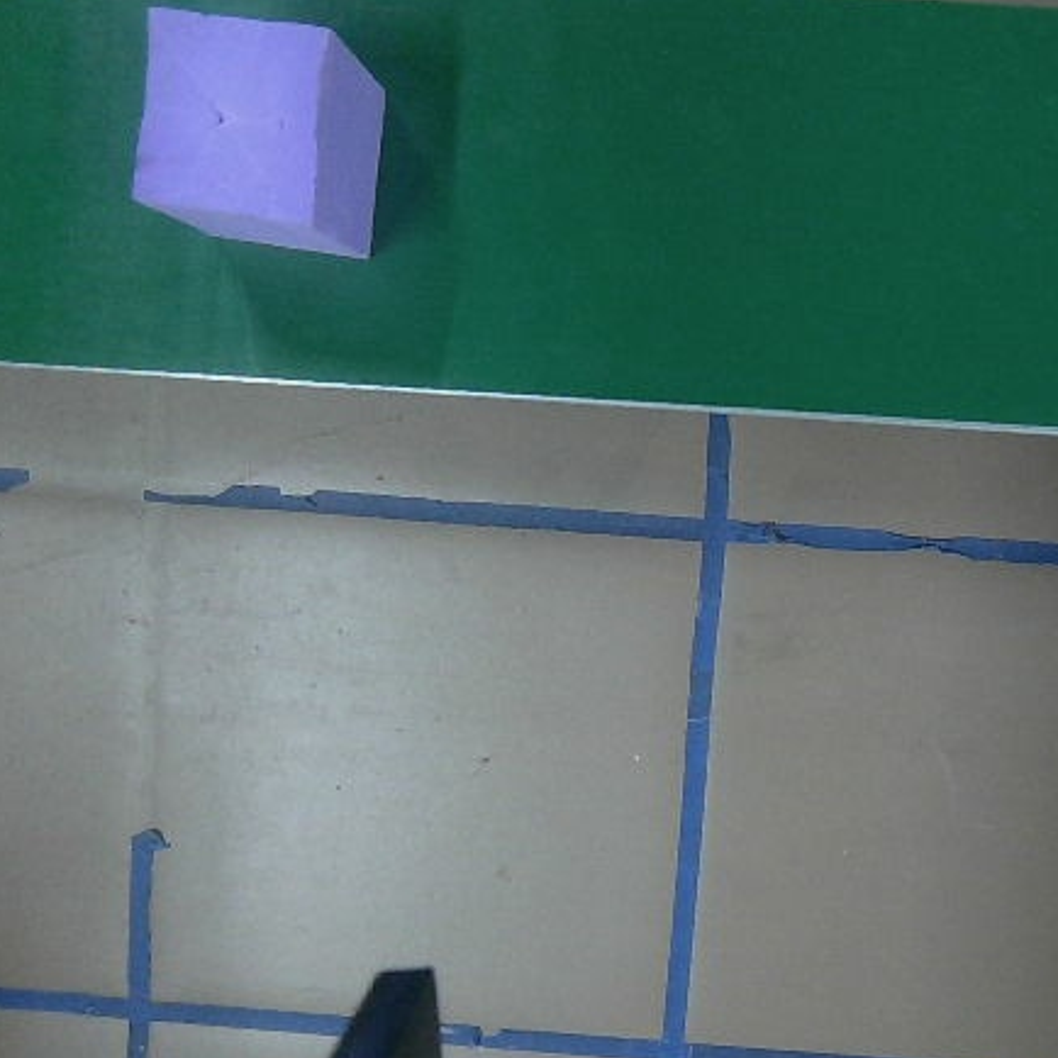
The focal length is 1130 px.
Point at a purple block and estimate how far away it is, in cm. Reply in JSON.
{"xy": [259, 132], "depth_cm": 36.5}
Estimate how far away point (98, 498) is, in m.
0.504
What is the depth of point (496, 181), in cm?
41.2
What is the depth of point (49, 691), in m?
0.514
